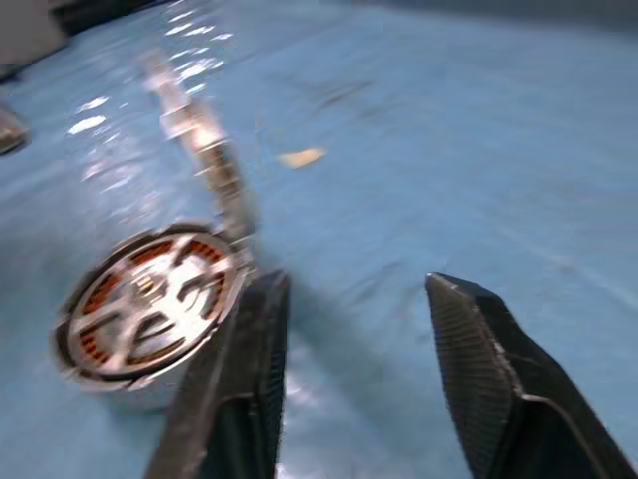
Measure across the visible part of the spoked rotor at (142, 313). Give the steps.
True size: about 8.8 cm
Opposite edges: (81, 380), (217, 233)
Size in the image = sqrt((217 - 81)^2 + (380 - 233)^2) = 200 px
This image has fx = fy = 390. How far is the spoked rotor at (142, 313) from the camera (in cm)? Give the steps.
Depth = focal length * true size / size in the image = 390 * 8.8 / 200 = 17.2 cm
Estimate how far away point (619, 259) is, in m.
0.184
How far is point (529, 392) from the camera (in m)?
0.061
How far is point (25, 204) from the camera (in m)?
0.333
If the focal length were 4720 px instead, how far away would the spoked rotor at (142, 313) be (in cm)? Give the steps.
Depth = focal length * true size / size in the image = 4720 * 8.8 / 200 = 207.7 cm
